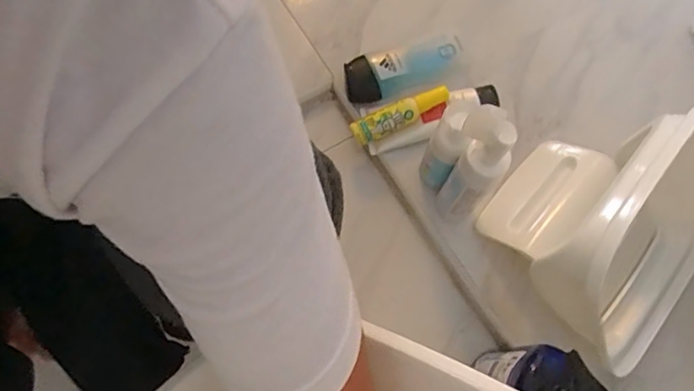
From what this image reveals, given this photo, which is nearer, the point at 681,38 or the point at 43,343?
the point at 43,343

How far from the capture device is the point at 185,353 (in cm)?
34.6

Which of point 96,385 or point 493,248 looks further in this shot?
point 493,248

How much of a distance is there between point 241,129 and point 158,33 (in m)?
0.038

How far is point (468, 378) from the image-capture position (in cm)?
27.3

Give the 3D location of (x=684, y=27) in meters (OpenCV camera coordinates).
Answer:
(0.504, -0.250, 0.702)

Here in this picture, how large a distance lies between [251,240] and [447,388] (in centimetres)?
17.5

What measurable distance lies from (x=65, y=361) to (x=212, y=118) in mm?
284

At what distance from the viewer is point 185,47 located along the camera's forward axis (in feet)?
0.447

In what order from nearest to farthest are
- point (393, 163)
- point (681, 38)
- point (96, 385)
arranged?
point (96, 385) → point (393, 163) → point (681, 38)

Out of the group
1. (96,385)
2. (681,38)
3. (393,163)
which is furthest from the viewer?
(681,38)

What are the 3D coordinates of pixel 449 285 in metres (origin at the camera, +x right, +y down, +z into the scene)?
(0.125, 0.109, 0.602)

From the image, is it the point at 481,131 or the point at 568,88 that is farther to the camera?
the point at 568,88

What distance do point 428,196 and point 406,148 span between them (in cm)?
6.9

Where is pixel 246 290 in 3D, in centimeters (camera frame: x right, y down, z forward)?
(-3.8, 3.6, 19.0)

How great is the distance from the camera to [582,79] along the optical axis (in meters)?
0.696

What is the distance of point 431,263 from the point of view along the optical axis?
0.616 meters

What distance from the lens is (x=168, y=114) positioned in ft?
0.467

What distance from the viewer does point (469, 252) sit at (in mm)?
592

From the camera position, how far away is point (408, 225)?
2.080 ft

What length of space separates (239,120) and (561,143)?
0.547 metres

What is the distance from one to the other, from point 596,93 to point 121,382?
0.673 m

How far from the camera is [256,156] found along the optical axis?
0.551 ft
